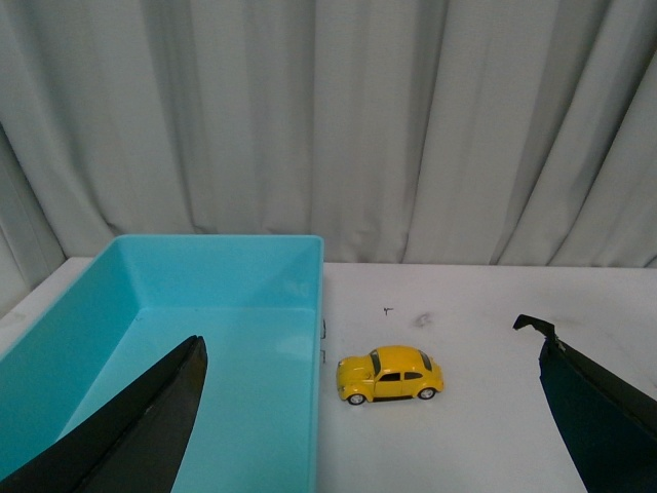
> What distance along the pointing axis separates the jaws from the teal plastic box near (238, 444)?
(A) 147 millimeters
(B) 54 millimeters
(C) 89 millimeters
(A) 147 millimeters
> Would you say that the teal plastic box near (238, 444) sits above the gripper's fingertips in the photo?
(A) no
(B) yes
(A) no
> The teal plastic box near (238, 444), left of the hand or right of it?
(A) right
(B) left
(B) left
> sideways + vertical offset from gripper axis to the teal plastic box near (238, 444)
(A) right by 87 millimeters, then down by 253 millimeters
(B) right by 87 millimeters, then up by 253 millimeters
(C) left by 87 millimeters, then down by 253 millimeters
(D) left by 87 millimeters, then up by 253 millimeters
(C) left by 87 millimeters, then down by 253 millimeters
